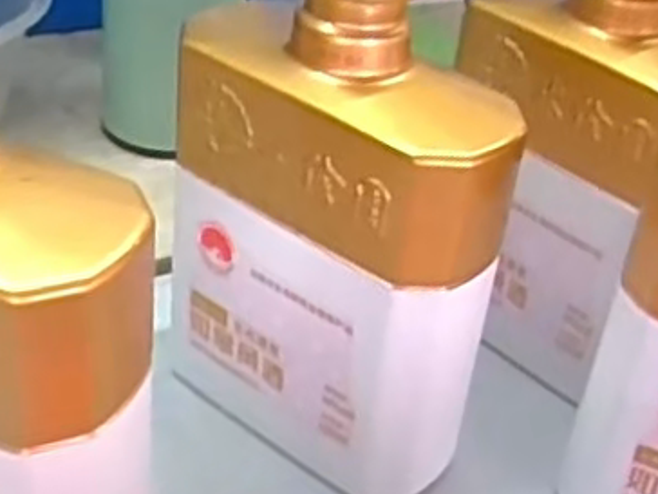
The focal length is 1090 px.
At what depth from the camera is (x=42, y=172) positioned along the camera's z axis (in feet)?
0.825

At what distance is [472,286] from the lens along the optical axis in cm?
32.9

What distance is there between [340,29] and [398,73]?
0.021 meters

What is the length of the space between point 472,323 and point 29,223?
152 mm

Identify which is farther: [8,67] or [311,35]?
[8,67]

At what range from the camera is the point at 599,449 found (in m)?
0.344

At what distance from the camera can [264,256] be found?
339 mm

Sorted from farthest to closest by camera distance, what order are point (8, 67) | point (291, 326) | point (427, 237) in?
point (8, 67)
point (291, 326)
point (427, 237)

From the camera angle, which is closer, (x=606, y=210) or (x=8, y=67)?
(x=606, y=210)

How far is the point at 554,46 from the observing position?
0.362 m

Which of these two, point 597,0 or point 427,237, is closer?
point 427,237

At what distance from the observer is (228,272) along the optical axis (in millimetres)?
355

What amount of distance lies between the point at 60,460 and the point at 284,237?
0.346ft

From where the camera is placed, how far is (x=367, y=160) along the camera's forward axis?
0.972 feet

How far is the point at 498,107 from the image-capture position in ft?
1.016

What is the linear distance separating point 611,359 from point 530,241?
77mm

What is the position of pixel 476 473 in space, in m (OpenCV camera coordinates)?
(0.051, 0.078, 0.377)

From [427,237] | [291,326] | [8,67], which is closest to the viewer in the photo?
[427,237]

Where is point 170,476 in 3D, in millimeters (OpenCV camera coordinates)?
(-51, 74, 358)

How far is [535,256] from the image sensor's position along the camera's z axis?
39.9cm

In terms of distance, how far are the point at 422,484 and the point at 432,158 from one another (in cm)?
12.5

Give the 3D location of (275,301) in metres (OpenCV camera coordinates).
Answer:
(-0.017, 0.017, 0.345)

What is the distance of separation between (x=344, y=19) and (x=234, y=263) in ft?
0.297
